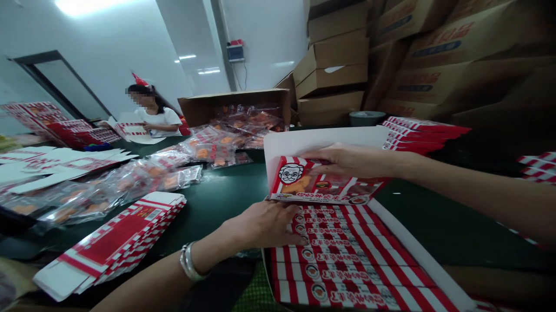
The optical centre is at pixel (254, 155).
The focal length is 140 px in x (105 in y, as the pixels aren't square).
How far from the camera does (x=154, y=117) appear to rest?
4.369 ft

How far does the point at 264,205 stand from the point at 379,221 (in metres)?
0.222

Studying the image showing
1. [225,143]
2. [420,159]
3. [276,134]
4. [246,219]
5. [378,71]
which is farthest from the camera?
[378,71]

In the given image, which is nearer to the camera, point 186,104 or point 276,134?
point 276,134

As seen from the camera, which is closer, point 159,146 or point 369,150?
point 369,150

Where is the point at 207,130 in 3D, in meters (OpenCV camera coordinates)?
(-0.299, -0.206, 0.862)

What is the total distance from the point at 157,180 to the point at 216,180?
0.249m

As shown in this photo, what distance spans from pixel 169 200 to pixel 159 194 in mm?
75

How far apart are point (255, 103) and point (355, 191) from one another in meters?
1.095

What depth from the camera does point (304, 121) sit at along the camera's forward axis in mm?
1396

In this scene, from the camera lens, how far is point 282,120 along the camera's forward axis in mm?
1014

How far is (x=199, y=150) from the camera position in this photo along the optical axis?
75.0 centimetres

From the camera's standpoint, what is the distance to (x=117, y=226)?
383 millimetres

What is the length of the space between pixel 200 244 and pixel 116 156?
3.974 feet

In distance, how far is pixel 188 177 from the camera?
23.98 inches

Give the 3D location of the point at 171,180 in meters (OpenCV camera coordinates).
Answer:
(-0.361, 0.146, 0.595)

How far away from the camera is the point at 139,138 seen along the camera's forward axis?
1.329m

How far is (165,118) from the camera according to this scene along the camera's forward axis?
4.498 feet

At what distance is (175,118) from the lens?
1434 mm

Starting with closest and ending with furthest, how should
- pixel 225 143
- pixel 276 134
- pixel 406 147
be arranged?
pixel 276 134
pixel 406 147
pixel 225 143

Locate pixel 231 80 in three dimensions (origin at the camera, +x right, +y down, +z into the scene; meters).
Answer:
(-0.293, -1.254, 1.733)

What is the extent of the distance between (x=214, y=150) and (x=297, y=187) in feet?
1.935
